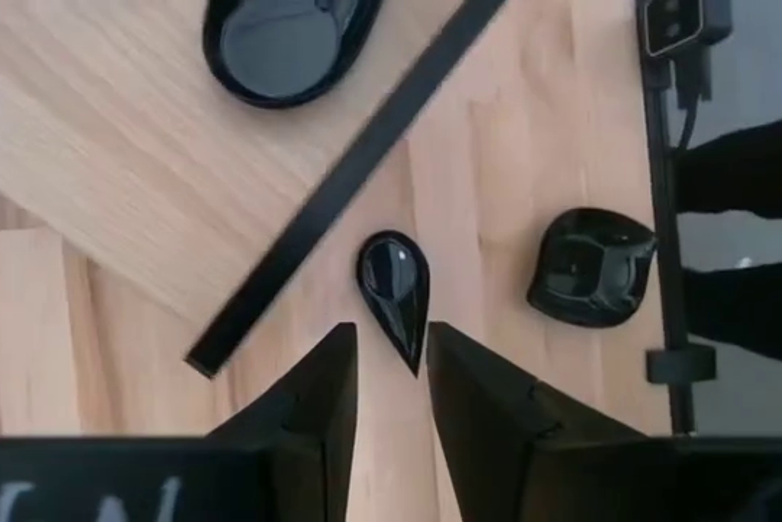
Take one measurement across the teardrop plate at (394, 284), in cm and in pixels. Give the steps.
Physical size ≈ 4.2 cm
Opposite edges: (367, 303), (427, 303)
Size in the image = 427 - 367 = 60 px
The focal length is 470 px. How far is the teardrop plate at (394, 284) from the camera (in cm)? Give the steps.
Distance from the camera = focal length × physical size / size in the image = 470 × 4.2 / 60 = 32.9 cm
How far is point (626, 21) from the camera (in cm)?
36.8
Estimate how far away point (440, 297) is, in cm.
33.6
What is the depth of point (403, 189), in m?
0.332
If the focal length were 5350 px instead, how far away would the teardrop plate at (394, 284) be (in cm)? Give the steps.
Distance from the camera = focal length × physical size / size in the image = 5350 × 4.2 / 60 = 374.5 cm
